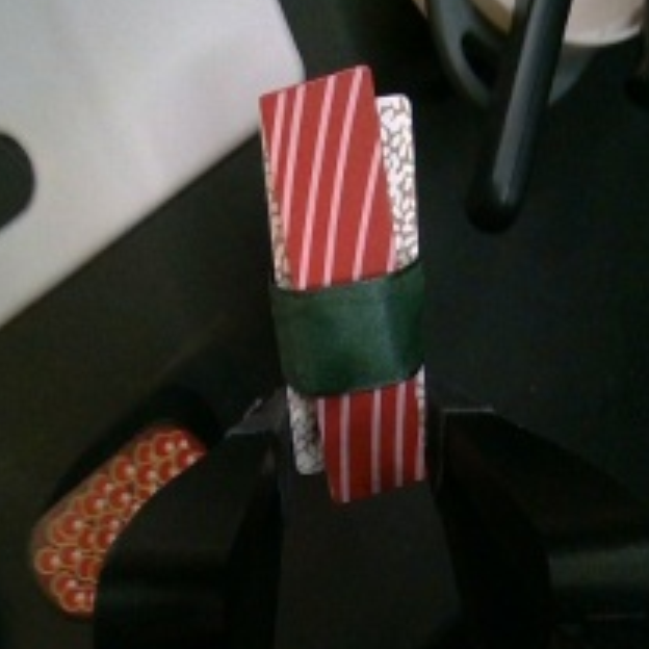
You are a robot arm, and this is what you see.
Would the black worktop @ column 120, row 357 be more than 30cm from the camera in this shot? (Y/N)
N
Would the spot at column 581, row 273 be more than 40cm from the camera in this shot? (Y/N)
N
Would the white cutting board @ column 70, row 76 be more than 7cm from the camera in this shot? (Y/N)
Y
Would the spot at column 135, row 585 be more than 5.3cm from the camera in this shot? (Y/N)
Y
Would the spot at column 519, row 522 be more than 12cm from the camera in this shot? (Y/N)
N
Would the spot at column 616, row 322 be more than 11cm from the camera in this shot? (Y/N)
Y
